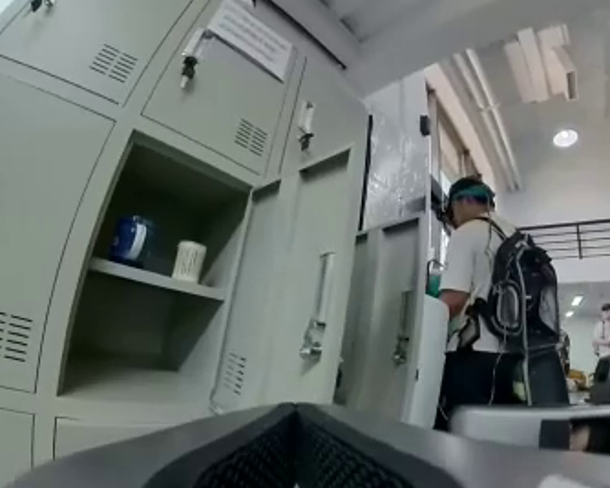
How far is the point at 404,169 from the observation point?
1056 mm

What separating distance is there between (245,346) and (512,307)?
100.8cm

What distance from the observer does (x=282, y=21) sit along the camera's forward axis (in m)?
1.353

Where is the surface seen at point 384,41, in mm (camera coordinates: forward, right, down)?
(1506, 490, -1273)

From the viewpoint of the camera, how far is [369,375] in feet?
1.672

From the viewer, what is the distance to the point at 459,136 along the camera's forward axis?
16.294 ft

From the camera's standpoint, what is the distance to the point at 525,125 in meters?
4.862

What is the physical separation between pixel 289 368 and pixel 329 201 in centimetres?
22.8

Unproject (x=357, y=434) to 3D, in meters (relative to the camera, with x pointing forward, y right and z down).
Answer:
(0.068, 0.015, 0.054)

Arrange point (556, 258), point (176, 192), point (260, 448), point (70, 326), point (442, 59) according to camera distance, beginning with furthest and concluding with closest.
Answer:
point (556, 258) → point (442, 59) → point (176, 192) → point (70, 326) → point (260, 448)

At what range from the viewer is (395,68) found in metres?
1.552

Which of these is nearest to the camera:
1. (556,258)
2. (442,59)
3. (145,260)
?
(145,260)

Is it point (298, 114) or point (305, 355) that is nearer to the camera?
point (305, 355)

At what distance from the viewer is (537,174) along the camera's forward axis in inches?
213.32

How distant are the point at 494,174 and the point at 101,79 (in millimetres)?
7497

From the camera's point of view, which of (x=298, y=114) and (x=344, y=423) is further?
(x=298, y=114)

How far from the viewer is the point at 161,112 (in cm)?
42.3

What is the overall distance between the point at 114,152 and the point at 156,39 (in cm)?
25.1

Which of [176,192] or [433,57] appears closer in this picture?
[176,192]

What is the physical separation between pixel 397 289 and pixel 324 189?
26.5cm

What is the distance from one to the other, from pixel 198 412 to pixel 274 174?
48.0 centimetres

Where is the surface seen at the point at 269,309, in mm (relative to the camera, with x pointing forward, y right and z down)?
(400, -53, 98)

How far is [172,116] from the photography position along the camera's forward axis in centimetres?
43.6
